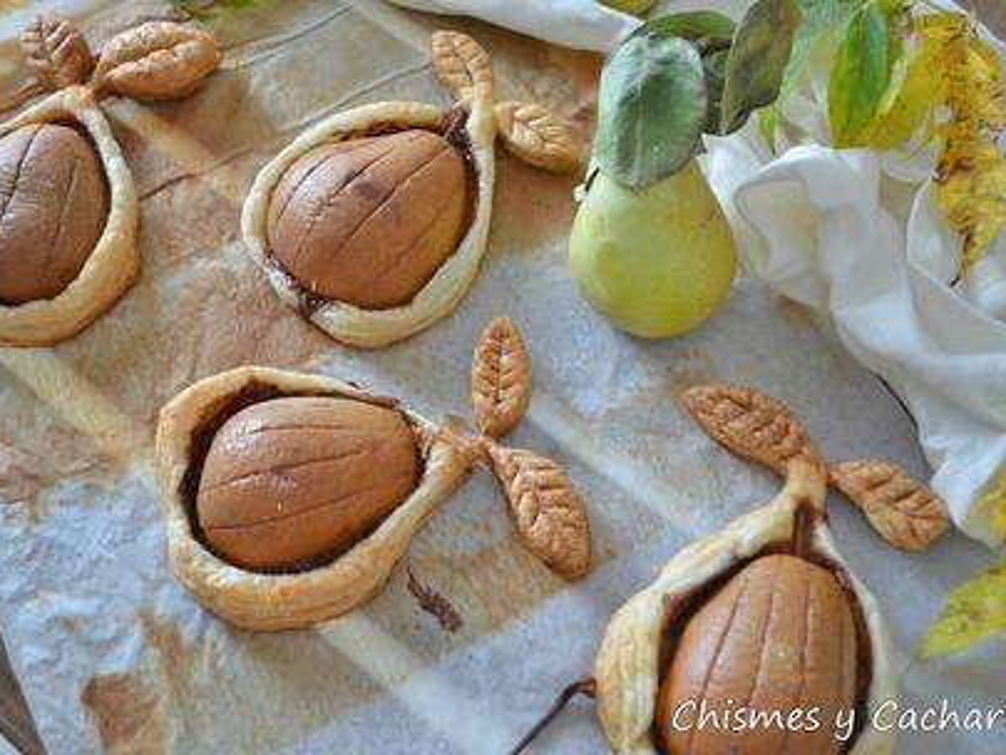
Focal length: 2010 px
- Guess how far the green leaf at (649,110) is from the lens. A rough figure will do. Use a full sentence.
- Judging by eye, the green leaf at (649,110) is 29 inches from the camera.
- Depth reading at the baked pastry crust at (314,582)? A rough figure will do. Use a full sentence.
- The estimated depth of the baked pastry crust at (314,582) from the camera is 28 inches.
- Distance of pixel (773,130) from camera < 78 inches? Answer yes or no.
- Yes.
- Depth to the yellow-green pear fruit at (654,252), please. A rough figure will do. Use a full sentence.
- Relative to the camera, the yellow-green pear fruit at (654,252) sits at a depth of 30 inches.
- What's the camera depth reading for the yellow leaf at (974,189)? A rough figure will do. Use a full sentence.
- Along the camera's viewing axis, the yellow leaf at (974,189) is 30 inches out.
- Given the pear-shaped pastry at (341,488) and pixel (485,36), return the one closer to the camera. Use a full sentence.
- Depth-wise, of the pear-shaped pastry at (341,488) and pixel (485,36), the nearer is the pear-shaped pastry at (341,488).
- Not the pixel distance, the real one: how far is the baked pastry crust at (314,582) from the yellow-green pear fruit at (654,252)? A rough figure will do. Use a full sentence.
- The direct distance between the baked pastry crust at (314,582) and the yellow-green pear fruit at (654,252) works out to 7 inches.
